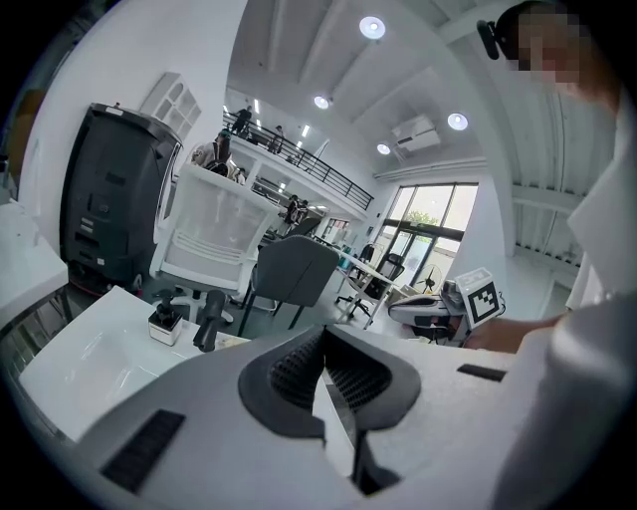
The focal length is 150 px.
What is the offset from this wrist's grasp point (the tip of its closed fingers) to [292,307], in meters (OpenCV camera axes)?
(-0.307, 0.528, 1.437)

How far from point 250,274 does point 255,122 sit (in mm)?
6406

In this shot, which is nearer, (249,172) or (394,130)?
(394,130)

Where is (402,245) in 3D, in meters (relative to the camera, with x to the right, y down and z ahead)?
(2.887, -0.268, 4.878)

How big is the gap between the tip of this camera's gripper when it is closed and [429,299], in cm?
25.2

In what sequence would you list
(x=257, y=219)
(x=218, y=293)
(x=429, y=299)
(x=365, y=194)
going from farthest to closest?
1. (x=365, y=194)
2. (x=257, y=219)
3. (x=218, y=293)
4. (x=429, y=299)

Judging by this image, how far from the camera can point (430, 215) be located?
13.856 ft

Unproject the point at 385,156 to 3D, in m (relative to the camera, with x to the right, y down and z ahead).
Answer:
(2.806, -4.126, 5.500)

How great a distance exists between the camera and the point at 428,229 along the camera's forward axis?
4122 millimetres

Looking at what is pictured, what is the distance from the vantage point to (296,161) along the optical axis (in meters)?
5.240

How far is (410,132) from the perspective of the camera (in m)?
3.543

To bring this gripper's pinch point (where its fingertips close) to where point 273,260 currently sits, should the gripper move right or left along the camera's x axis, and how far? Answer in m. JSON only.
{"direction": "left", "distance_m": 0.225}

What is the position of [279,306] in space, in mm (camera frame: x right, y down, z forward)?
(-356, 464, 1248)

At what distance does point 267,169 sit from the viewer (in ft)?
16.681

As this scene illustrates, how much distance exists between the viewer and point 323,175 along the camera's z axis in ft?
18.552

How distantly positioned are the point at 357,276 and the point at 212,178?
2308 millimetres

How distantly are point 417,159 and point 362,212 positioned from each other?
3106mm

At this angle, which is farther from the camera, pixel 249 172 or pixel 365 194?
pixel 365 194

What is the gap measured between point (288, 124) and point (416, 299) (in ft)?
22.013

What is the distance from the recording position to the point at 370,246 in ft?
17.594

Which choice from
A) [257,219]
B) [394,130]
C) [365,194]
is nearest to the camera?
[257,219]

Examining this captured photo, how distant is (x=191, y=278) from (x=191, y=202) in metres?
0.331

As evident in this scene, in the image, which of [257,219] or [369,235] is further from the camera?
[369,235]

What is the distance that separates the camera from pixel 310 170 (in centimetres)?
543.6

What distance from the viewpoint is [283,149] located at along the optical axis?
4.916 meters

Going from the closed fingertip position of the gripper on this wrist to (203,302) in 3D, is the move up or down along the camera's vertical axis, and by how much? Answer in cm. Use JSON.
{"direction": "down", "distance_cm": 26.8}

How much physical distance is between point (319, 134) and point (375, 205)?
3.792 metres
